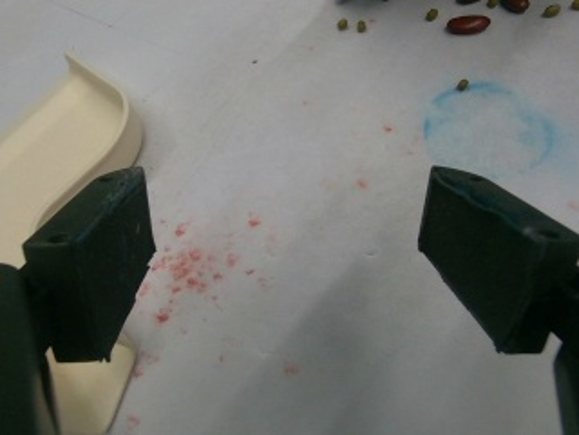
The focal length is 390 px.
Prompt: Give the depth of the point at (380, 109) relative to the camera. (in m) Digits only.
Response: 0.174

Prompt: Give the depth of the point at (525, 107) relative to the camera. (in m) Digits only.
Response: 0.160

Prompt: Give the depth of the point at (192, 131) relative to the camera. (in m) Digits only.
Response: 0.192

